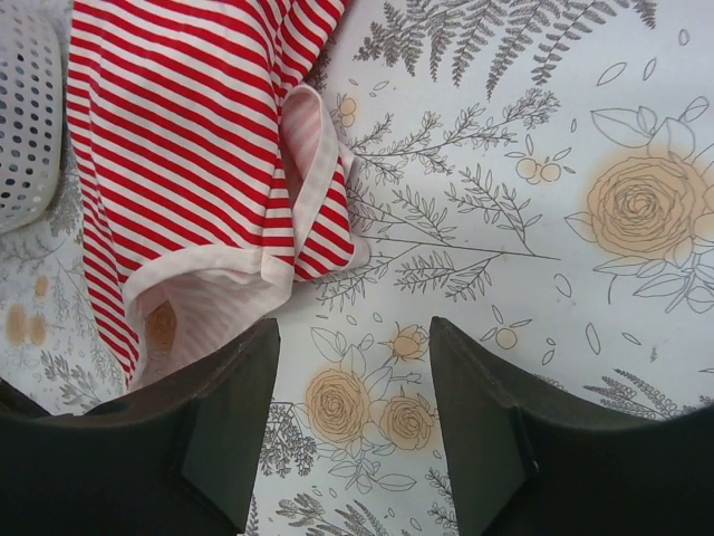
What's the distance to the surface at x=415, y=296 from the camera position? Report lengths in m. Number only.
0.219
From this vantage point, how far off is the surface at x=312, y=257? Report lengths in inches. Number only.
8.8
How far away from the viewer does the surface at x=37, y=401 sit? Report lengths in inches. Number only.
15.2
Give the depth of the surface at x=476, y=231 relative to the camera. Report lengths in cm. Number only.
20.6
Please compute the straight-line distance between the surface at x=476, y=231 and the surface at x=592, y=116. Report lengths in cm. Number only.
6.8
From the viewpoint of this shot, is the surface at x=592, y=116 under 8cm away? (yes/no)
No.
